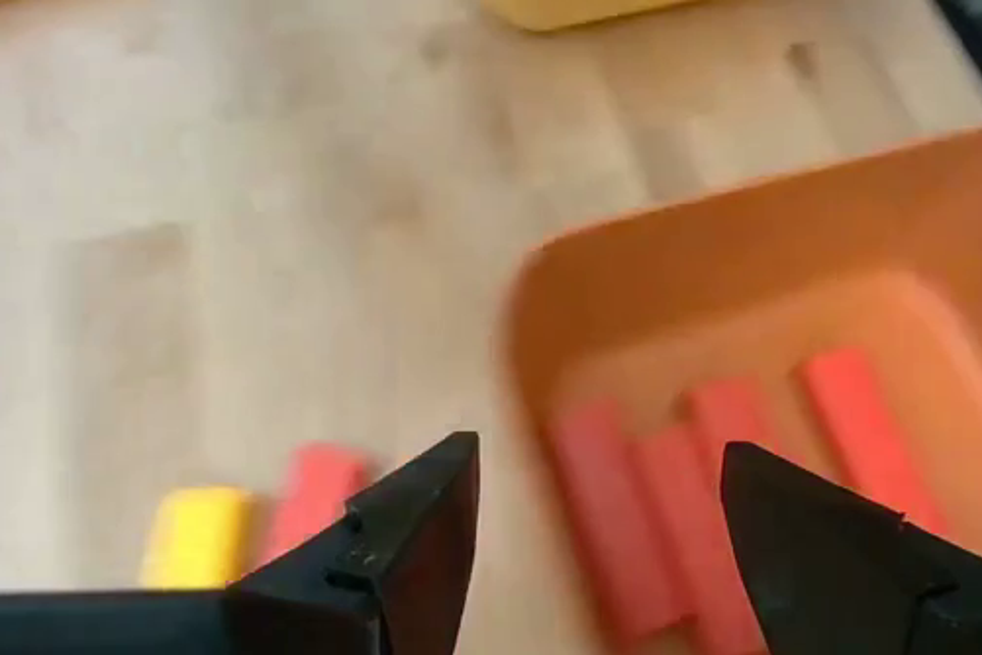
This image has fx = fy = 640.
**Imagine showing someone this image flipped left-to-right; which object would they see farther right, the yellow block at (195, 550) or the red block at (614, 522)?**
the yellow block

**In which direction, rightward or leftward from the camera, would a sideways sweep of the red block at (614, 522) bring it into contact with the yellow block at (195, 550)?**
leftward

